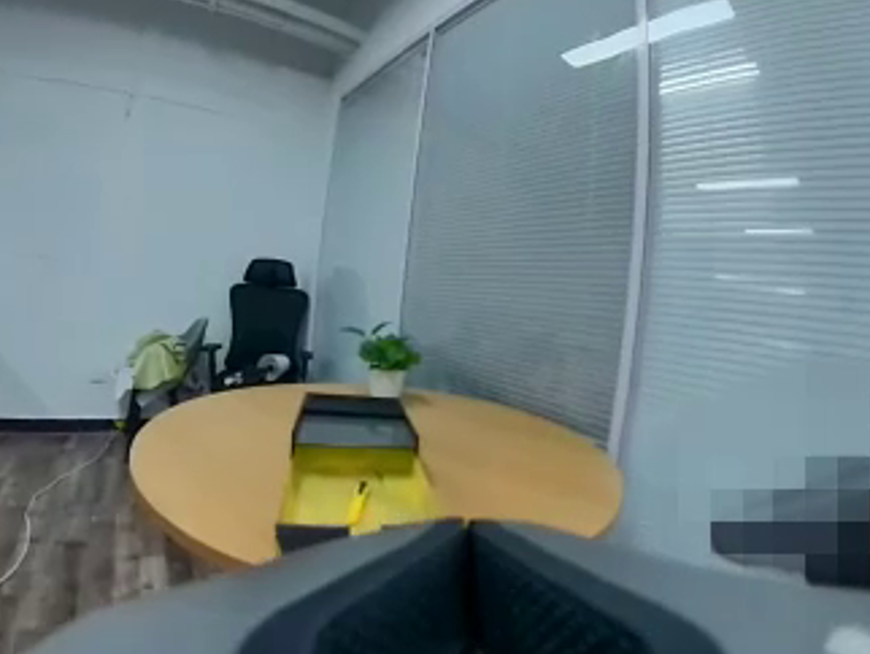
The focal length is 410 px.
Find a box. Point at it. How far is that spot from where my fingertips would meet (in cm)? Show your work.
Where the fingertips would meet: at (480, 504), depth ≈ 11.0 cm
Box: at (357, 479), depth ≈ 59.5 cm
Ahead = object depth − fingertip depth = 59.5 − 11.0 = 48.5 cm
Right of the fingertips ≈ -15.3 cm
Down from the fingertips ≈ 19.8 cm
Total distance = √(ahead² + right² + down²) = √(48.5² + (-15.3)² + 19.8²) = 54.6 cm
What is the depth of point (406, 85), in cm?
194.8
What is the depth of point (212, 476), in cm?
54.6
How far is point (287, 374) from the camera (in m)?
2.502
